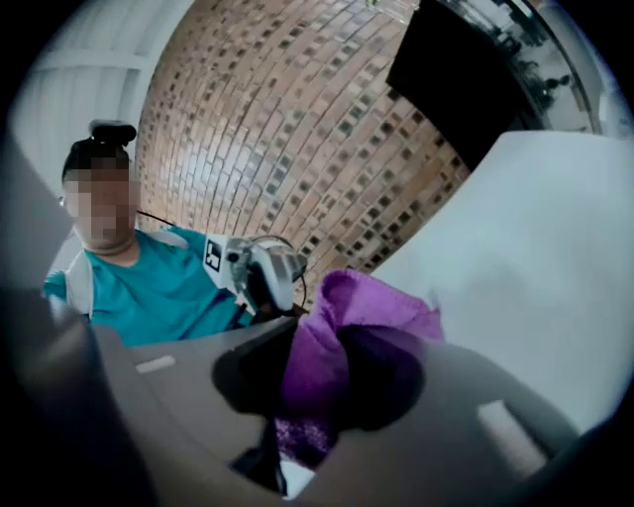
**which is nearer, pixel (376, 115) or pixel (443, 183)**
Going with pixel (376, 115).

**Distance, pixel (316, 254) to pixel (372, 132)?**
Roughly 59.2 cm.

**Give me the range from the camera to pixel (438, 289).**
Its depth is about 18.3 cm.

